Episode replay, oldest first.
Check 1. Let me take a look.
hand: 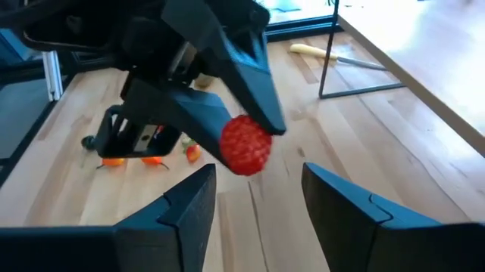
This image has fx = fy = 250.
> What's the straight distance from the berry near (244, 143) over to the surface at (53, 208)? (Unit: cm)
36 centimeters
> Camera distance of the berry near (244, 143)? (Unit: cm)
10 centimeters
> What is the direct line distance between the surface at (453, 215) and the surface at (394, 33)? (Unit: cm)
22 centimeters
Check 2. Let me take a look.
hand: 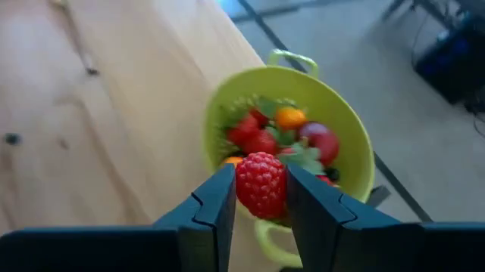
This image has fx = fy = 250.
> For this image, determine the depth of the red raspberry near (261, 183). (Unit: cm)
10 centimeters
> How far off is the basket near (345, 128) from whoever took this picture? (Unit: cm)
24 centimeters
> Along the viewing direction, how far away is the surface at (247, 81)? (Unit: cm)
23 centimeters
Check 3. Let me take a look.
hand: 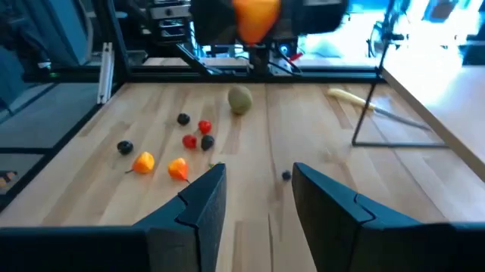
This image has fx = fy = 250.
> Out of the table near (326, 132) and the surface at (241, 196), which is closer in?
the surface at (241, 196)
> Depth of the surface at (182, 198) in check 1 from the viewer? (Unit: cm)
7 centimeters
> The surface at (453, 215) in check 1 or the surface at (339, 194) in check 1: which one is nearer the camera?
the surface at (339, 194) in check 1
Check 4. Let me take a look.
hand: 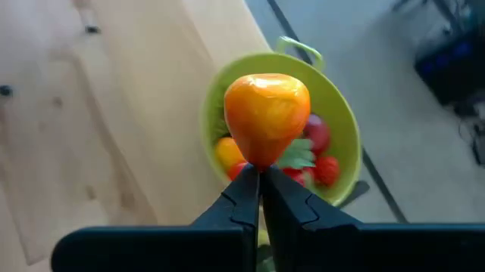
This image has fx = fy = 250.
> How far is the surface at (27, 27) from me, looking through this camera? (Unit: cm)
38 centimeters
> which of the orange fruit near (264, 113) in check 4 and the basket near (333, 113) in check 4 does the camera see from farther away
the basket
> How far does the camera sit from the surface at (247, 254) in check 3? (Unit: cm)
28 centimeters
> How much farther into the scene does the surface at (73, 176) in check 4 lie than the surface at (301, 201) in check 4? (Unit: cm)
26 centimeters
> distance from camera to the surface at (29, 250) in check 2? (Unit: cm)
3 centimeters
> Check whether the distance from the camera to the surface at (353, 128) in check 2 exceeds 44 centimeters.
nope
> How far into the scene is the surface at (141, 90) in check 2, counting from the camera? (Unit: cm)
27 centimeters
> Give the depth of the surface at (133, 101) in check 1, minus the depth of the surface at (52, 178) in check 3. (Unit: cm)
-25 centimeters
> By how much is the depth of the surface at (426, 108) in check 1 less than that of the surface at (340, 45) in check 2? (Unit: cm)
168 centimeters
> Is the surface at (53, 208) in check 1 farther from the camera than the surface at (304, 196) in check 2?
yep
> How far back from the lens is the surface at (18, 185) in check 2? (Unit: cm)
32 centimeters
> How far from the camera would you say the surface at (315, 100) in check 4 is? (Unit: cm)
26 centimeters
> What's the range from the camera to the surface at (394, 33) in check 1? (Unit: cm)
29 centimeters
